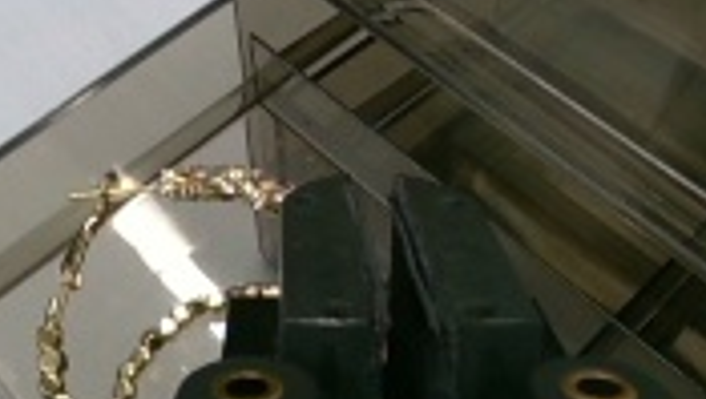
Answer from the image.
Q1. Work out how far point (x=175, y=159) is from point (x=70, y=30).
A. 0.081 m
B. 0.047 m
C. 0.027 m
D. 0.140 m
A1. D.

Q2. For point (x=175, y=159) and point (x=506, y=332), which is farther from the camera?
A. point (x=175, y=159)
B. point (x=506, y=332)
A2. A.

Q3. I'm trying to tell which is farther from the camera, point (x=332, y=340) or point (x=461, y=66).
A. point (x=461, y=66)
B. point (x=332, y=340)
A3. A.

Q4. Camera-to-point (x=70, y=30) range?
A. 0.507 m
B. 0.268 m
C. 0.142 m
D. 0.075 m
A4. B.

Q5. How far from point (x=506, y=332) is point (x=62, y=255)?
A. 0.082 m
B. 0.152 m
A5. A.

